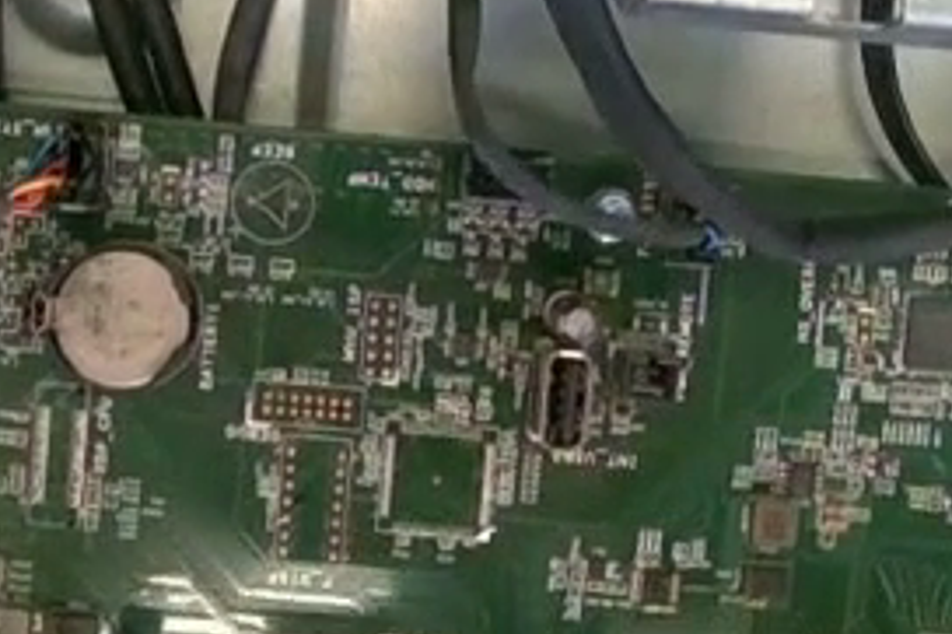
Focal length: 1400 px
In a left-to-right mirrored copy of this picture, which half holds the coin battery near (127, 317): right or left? right
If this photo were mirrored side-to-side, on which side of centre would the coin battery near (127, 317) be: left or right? right
